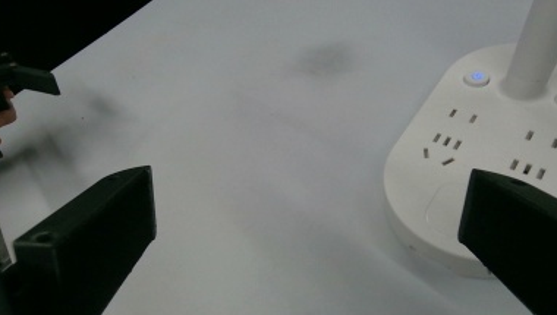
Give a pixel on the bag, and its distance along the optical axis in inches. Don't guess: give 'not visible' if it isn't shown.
not visible
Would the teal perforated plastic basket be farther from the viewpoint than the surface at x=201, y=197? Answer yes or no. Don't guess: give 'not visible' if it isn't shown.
not visible
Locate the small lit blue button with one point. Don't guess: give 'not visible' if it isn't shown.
x=478, y=76
